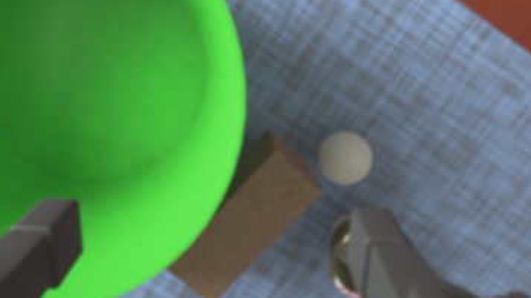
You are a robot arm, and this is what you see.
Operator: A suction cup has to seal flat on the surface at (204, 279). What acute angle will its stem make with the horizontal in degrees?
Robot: About 90 degrees.
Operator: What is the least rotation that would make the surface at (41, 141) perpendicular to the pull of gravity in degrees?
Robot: About 0 degrees.
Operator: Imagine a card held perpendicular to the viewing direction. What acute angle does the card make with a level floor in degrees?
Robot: About 16 degrees.
